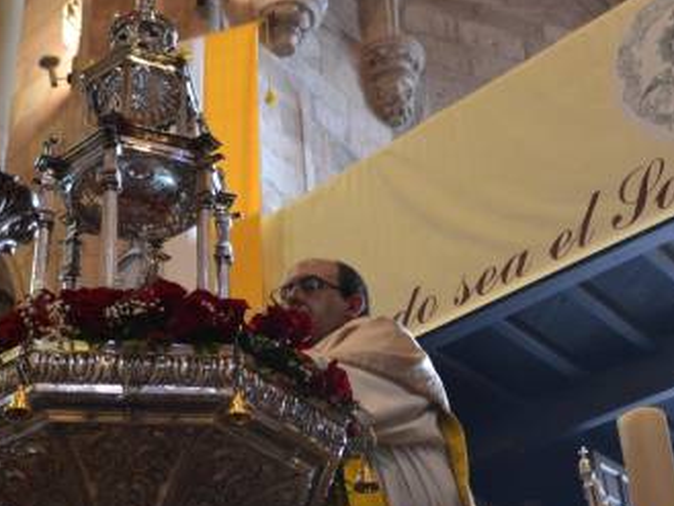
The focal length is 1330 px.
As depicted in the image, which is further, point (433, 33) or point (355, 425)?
point (433, 33)

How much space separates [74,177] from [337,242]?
2.30 meters

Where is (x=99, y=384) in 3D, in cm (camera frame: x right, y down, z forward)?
(-39, 22, 218)

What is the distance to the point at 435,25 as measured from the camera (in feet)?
29.0

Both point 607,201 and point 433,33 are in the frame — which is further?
point 433,33

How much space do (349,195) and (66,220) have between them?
7.53 feet

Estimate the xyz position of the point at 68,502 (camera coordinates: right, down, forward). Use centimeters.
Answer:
(-47, 44, 231)

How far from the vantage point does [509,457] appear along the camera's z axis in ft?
20.0

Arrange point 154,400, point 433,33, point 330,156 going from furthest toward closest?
point 433,33 → point 330,156 → point 154,400

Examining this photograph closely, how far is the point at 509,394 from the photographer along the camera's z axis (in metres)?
5.97

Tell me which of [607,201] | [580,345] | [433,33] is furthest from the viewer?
[433,33]

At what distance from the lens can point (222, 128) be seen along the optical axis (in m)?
5.95

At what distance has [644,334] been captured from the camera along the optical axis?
5583 mm

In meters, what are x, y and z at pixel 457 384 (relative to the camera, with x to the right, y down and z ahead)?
(0.54, 0.58, 5.92)

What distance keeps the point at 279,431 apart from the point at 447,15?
6.97 metres

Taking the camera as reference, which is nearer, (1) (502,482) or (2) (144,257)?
(2) (144,257)

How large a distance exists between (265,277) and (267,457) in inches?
130

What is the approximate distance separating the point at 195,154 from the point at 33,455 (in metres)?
1.20

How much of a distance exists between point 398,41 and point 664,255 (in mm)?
3217

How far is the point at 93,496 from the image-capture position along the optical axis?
2284 mm

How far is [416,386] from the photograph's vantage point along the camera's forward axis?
2.93m

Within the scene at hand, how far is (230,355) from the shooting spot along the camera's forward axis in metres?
2.25

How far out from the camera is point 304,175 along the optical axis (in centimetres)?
664
